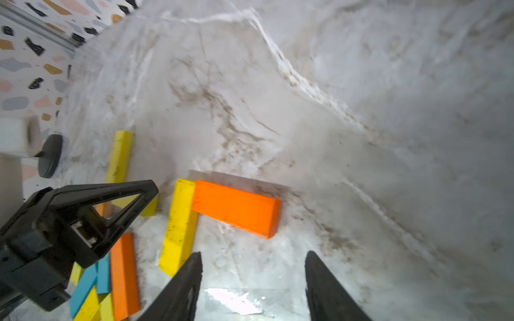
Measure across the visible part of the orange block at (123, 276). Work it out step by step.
Real span ≈ 3.3 cm
Opposite edges: (111, 278), (136, 275)
Apparent span = √((136 - 111)² + (278 - 275)²) = 25 px
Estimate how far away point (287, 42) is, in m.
0.176
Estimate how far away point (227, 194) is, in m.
0.162
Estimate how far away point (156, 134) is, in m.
0.262
